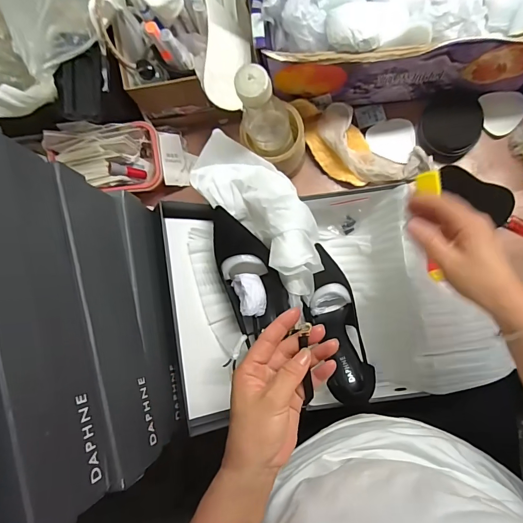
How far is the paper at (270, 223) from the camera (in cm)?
52.8
